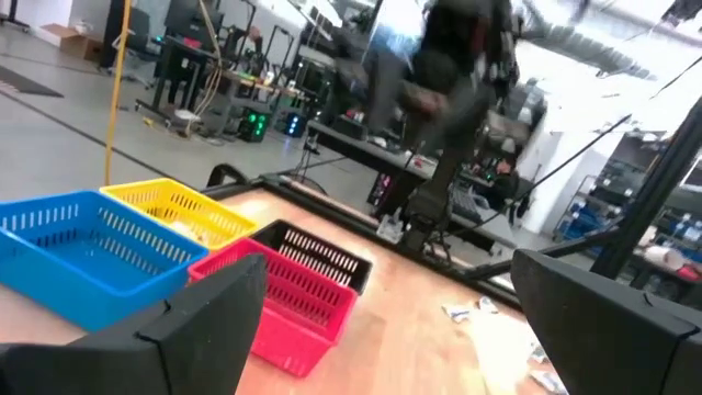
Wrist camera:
* **lateral gap from the gripper to the blue tray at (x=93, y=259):** 27.4 cm to the left.
* **the blue tray depth:** 35.6 cm.
